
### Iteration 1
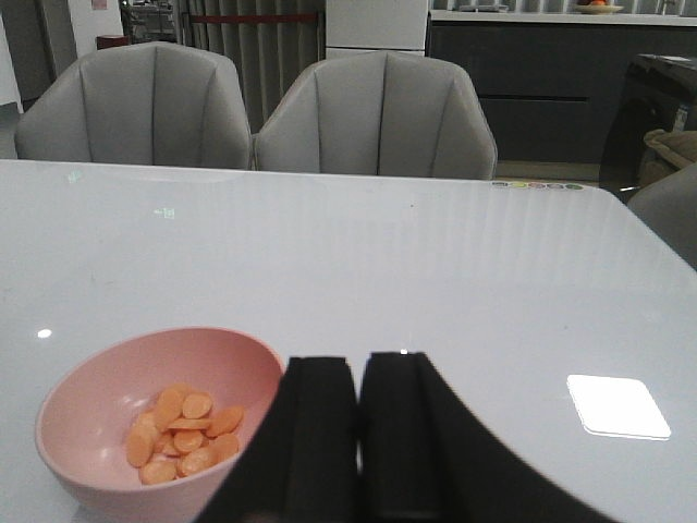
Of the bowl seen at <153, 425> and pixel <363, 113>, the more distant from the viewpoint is pixel <363, 113>.
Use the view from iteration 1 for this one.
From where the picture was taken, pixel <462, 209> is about 28.3 in away.
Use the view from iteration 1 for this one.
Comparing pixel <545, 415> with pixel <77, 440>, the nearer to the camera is pixel <77, 440>.

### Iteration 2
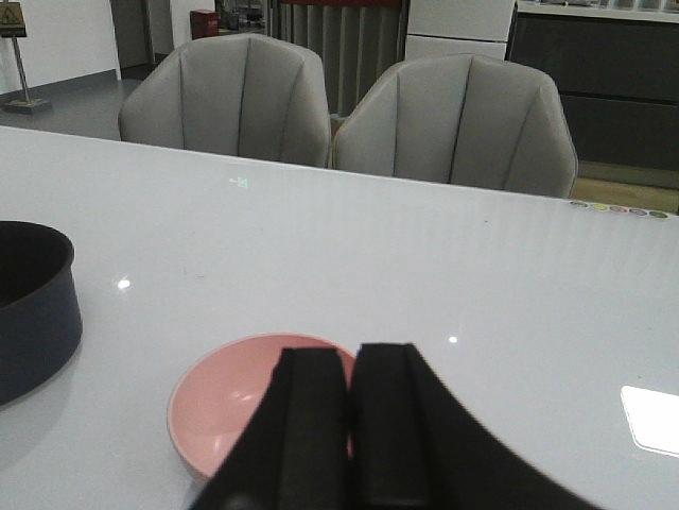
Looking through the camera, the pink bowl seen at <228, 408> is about 14.1 in away.
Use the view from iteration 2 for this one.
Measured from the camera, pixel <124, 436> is 14.9 in away.
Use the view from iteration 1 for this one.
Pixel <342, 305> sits 19.6 in from the camera.
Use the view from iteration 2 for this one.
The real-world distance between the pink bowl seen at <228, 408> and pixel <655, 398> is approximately 13.3 in.
